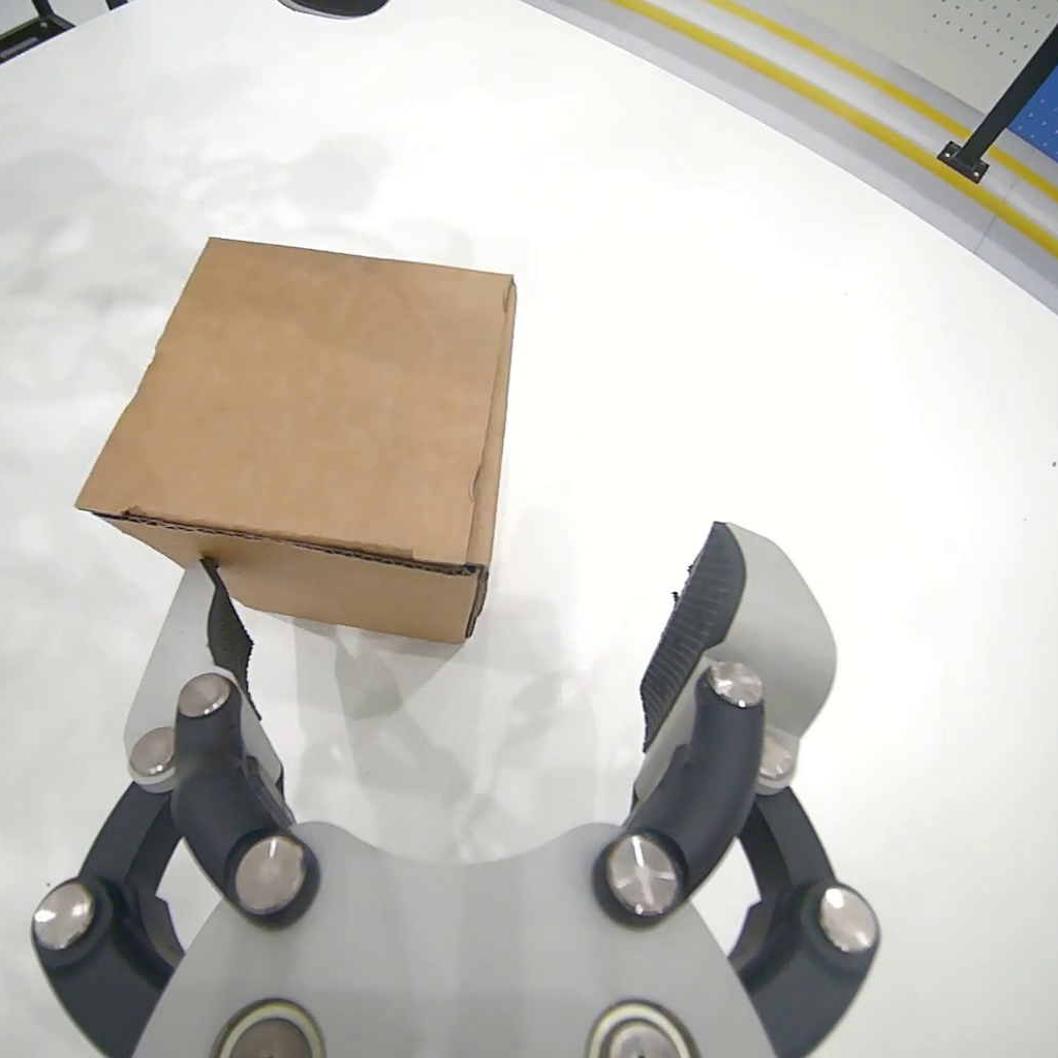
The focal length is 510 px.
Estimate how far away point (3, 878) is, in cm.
14.8
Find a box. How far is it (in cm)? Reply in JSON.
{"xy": [320, 432], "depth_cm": 10.8}
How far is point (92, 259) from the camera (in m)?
0.237
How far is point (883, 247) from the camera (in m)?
0.259
